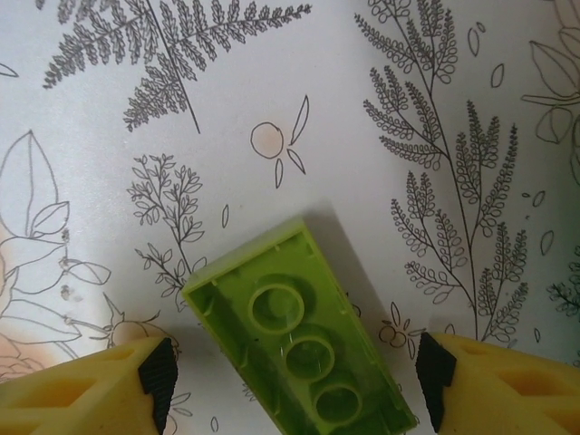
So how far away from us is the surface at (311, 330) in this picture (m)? 0.088 metres.
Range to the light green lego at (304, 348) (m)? 0.091 metres.
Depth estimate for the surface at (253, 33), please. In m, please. 0.079 metres.
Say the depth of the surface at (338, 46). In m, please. 0.081 metres.
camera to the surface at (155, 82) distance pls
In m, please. 0.080 metres.
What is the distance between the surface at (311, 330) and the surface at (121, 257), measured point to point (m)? 0.051 metres.
